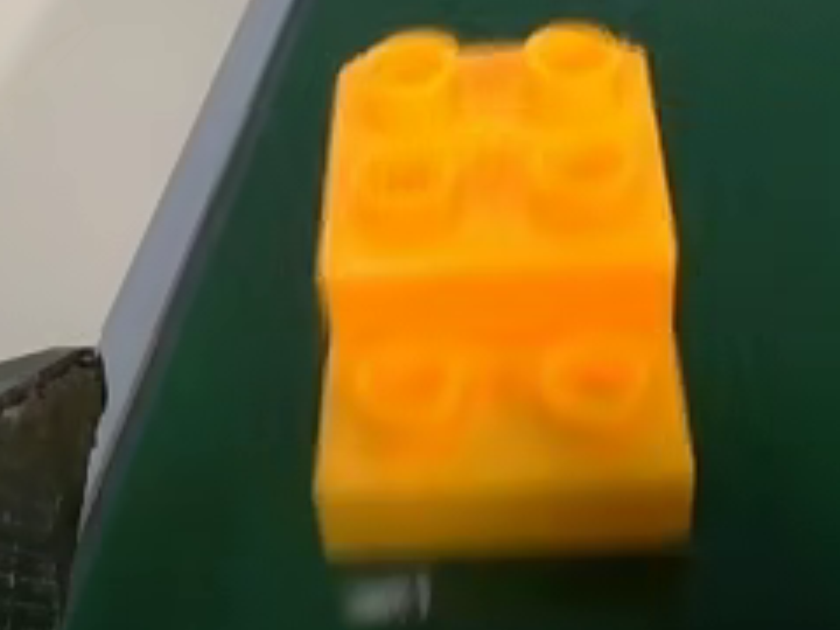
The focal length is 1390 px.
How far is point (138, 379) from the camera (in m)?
0.135
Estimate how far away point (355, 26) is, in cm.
17.7
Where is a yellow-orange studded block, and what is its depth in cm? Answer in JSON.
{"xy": [502, 288], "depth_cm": 11.3}
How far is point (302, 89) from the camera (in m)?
0.168
